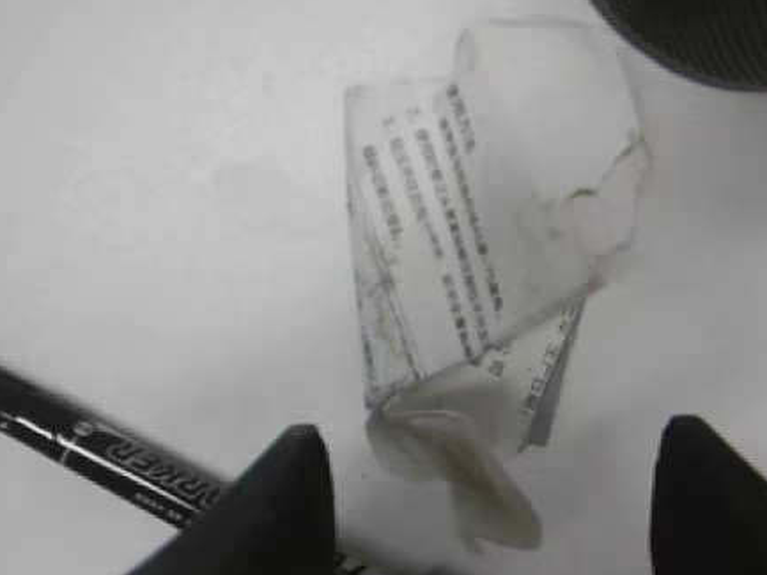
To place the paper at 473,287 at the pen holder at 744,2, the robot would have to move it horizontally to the right in the image.
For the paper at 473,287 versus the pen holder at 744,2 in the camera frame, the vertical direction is down.
